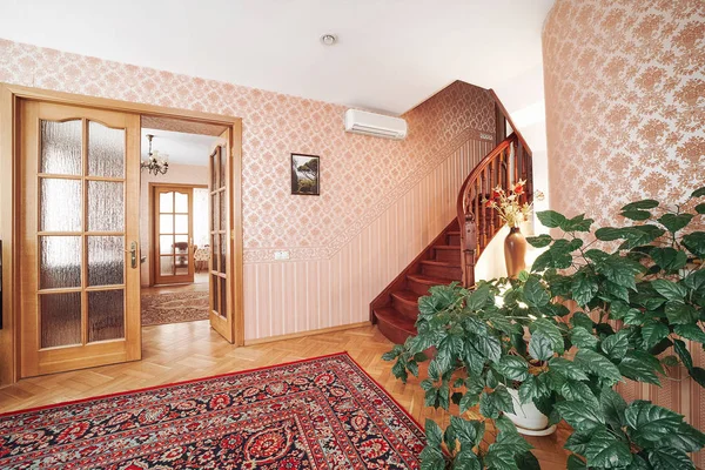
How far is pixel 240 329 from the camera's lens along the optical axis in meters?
2.96

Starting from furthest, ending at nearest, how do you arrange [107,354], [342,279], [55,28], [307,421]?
[342,279] → [107,354] → [55,28] → [307,421]

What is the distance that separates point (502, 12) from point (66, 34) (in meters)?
3.22

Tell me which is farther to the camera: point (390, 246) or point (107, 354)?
point (390, 246)

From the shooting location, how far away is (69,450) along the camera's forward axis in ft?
5.02

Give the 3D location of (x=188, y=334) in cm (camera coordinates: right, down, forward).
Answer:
(-193, 117, 341)

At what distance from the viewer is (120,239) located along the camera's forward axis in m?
2.65

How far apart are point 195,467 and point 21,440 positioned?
1108 mm

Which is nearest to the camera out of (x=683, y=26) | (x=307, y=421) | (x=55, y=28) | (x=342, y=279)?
(x=683, y=26)

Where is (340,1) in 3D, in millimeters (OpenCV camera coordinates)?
(-82, -1559, 1935)

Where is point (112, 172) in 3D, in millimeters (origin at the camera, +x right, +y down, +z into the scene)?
(-2181, -571, 2627)

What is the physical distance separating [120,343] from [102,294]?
47 centimetres

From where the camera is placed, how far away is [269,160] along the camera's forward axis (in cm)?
312

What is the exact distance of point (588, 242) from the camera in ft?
5.25

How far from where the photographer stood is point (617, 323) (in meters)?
1.44

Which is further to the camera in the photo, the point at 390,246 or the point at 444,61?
the point at 390,246

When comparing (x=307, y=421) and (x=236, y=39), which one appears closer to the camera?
(x=307, y=421)

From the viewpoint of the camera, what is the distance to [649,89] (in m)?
1.33

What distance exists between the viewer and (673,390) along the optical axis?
125 cm

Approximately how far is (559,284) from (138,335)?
3250 mm

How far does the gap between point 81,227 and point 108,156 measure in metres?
0.67

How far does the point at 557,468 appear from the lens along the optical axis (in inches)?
53.8

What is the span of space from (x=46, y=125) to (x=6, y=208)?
75 cm
